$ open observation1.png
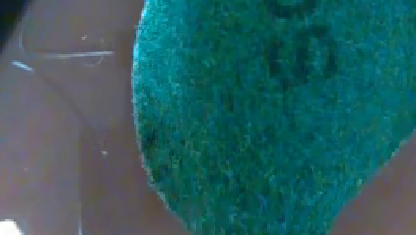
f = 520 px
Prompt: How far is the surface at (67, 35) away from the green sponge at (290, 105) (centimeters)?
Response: 10.0 centimeters

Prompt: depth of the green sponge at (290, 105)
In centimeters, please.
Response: 7.4 centimeters

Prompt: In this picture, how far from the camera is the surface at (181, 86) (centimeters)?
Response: 7.8 centimeters

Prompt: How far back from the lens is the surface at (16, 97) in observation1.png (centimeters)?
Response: 15.7 centimeters

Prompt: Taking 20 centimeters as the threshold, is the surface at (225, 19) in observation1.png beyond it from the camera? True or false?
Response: False

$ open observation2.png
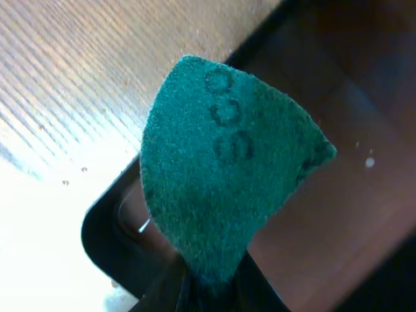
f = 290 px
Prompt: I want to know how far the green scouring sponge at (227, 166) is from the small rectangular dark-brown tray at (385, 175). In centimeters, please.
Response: 17.2 centimeters

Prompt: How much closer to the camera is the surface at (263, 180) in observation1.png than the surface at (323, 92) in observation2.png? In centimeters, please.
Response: 11.6 centimeters

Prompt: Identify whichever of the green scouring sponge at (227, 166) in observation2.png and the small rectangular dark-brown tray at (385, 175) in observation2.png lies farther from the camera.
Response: The small rectangular dark-brown tray

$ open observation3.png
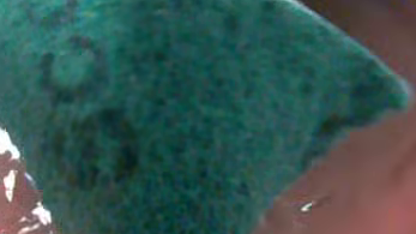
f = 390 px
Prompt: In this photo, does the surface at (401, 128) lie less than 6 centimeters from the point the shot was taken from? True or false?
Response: False

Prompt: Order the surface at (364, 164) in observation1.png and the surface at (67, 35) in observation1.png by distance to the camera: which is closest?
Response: The surface at (364, 164) in observation1.png

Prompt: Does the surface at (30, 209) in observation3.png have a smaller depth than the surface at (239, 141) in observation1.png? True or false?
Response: False

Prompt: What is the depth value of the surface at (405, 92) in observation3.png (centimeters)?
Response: 11.1 centimeters

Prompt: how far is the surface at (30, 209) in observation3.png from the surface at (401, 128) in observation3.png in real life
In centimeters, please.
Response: 10.9 centimeters

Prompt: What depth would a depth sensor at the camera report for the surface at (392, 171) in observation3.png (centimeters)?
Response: 12.2 centimeters

